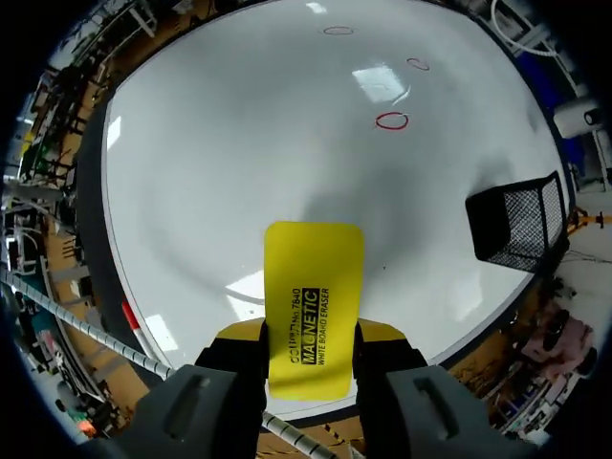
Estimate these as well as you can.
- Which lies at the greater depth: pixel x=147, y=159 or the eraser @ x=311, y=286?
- It would be pixel x=147, y=159.
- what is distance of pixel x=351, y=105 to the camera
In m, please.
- That's 0.159 m.
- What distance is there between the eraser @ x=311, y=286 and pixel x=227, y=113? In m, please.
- About 0.180 m, straight-line.
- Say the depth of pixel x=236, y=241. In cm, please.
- Depth: 16.4 cm.
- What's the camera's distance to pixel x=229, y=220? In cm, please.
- The depth is 16.4 cm.
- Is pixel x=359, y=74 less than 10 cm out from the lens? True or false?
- False.
